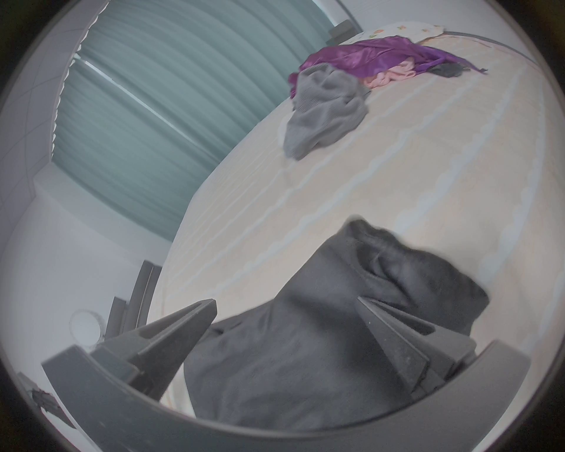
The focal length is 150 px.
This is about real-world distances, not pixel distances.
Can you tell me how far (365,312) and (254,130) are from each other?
1126 millimetres

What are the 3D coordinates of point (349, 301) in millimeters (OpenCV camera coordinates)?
(51, 56, 101)

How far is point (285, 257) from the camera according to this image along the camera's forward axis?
0.18 meters

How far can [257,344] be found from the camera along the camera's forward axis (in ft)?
0.45

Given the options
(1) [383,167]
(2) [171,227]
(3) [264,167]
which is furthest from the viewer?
(2) [171,227]

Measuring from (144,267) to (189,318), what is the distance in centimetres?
251.7

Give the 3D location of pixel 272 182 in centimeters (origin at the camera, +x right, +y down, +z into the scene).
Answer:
(-2.0, -8.9, 30.5)

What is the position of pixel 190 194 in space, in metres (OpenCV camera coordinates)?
(-1.105, -0.376, 1.647)

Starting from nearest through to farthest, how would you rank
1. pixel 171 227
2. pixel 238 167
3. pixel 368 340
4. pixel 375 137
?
1. pixel 368 340
2. pixel 375 137
3. pixel 238 167
4. pixel 171 227

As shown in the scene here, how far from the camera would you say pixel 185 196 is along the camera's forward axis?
1.66 metres

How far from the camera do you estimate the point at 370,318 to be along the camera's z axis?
0.07 m

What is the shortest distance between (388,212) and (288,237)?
0.393ft

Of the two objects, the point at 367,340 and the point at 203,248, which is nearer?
the point at 367,340

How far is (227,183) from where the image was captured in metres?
0.57

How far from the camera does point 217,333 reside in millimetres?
183

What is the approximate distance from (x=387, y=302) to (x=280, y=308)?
98mm

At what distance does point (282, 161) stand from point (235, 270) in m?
0.24

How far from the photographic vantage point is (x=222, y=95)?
0.99 meters

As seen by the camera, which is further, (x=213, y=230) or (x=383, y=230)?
(x=213, y=230)

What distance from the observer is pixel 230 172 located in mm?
651

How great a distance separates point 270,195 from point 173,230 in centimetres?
235.5

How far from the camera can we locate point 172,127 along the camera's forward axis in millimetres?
1077

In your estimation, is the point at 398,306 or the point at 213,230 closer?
the point at 398,306
